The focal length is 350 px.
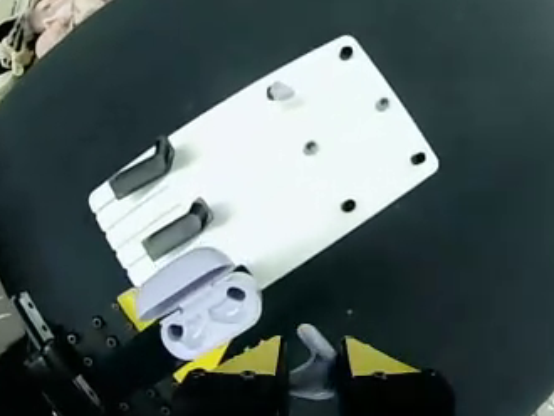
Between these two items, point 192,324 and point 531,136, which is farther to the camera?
point 531,136

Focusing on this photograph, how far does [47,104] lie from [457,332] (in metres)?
0.50

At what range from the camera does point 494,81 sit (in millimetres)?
321

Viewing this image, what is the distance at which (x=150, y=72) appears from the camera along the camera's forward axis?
319mm

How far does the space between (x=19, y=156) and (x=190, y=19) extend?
9.45 inches

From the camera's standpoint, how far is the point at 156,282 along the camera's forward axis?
0.452 feet

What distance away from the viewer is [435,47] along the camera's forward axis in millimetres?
321

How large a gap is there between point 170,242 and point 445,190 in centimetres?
25.7

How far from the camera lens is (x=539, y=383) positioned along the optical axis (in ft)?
1.02

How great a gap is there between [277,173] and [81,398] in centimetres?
23.2

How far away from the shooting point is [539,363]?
0.31 meters

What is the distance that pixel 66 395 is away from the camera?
148mm

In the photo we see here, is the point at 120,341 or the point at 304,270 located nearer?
the point at 120,341

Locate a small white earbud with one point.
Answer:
(311, 366)

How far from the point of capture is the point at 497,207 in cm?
31.6

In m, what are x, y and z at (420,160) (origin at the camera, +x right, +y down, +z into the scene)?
(0.130, -0.044, 0.303)

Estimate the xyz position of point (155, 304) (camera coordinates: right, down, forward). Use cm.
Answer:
(-5.0, 3.9, 13.5)

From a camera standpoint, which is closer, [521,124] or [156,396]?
[156,396]
